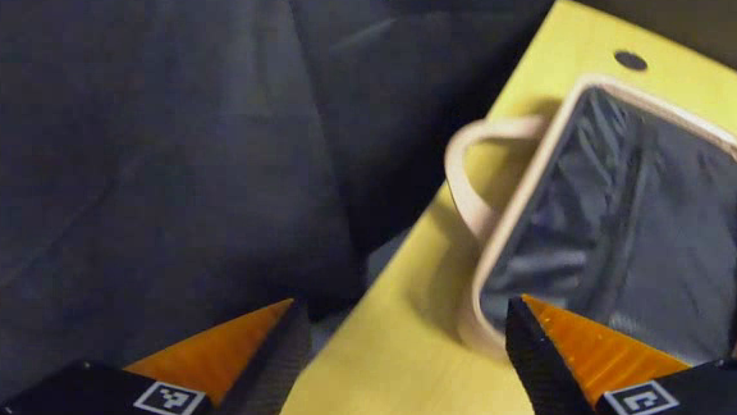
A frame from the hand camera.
Estimate the camera's range to the spot at (x=686, y=334). 0.215 m
closest to cam between the spot at (x=612, y=391) and the spot at (x=472, y=165)? the spot at (x=612, y=391)
How far do you reckon the spot at (x=686, y=334) is from the spot at (x=97, y=95)? 0.554 m
Is it more than 0.24 m from the camera to the spot at (x=140, y=136)? Yes or no? yes
Is the camera closer to the spot at (x=97, y=95) than to the spot at (x=635, y=387)? Yes or no? no
Let me know the depth of the spot at (x=701, y=140). 0.304 m
how far the spot at (x=701, y=140) from the spot at (x=472, y=165) 0.242 m
